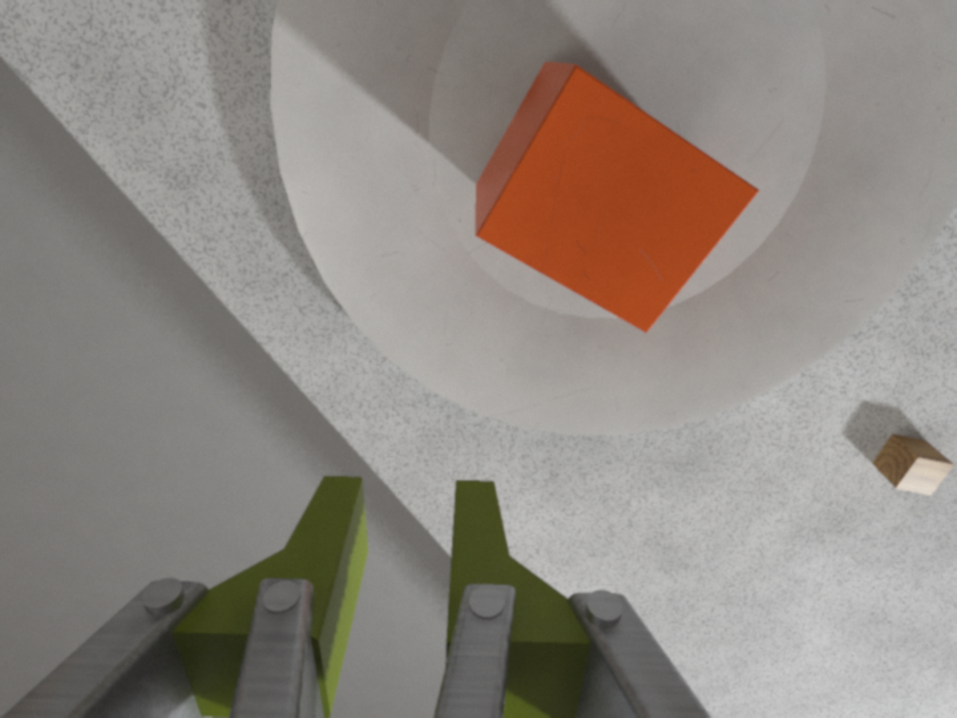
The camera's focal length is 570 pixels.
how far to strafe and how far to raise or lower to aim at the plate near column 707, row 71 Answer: 88 mm to the right; 67 mm up
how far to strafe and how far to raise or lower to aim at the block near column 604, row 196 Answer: 43 mm to the right; 41 mm up
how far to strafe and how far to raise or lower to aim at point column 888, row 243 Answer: 162 mm to the right; 10 mm up
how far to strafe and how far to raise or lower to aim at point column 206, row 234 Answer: 94 mm to the left; 10 mm up
